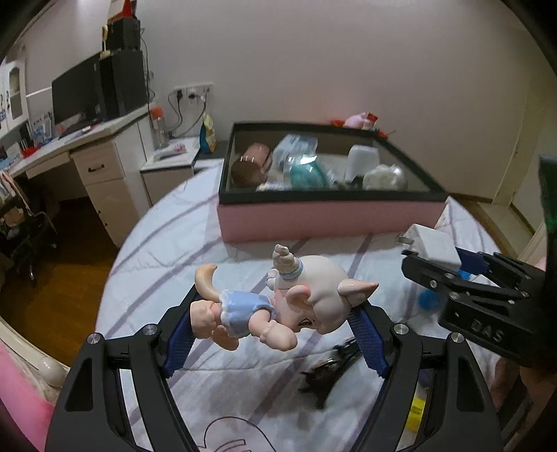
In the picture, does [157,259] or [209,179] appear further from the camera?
[209,179]

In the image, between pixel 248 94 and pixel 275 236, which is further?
pixel 248 94

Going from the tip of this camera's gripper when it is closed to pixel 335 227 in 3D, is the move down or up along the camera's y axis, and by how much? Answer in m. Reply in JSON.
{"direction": "up", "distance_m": 0.036}

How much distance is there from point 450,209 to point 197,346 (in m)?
0.41

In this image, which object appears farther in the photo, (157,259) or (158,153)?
(158,153)

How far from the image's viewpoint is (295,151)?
305mm

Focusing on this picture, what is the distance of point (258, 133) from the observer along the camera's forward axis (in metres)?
0.36

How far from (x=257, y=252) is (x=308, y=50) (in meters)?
1.28

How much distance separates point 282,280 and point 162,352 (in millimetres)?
58

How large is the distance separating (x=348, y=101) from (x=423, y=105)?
0.66m

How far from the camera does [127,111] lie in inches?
30.83

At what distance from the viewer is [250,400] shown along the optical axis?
0.11 m

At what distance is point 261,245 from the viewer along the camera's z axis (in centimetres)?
21.1

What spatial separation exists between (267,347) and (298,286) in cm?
8.1

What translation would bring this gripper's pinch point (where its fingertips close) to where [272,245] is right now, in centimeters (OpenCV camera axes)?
(0.0, -1.8, 8.1)

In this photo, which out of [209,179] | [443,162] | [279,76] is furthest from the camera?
[443,162]

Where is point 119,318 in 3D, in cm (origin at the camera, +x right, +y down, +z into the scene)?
(-13.1, 7.7, 13.7)

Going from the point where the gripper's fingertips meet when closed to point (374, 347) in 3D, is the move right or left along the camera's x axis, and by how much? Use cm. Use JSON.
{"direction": "right", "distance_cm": 4.0}

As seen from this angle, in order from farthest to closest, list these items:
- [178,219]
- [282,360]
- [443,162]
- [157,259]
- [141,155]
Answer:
[443,162], [141,155], [178,219], [157,259], [282,360]

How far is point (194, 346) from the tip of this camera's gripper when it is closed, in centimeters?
7.6

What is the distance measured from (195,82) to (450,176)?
2327 mm

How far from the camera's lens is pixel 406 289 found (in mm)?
173

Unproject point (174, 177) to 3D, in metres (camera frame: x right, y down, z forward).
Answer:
(-0.497, -0.261, 0.986)

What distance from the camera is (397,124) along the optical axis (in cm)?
124.0

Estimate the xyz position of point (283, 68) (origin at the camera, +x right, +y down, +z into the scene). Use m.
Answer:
(0.058, -0.923, 0.982)

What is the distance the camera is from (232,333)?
0.269 feet

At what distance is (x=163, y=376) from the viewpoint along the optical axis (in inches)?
2.05
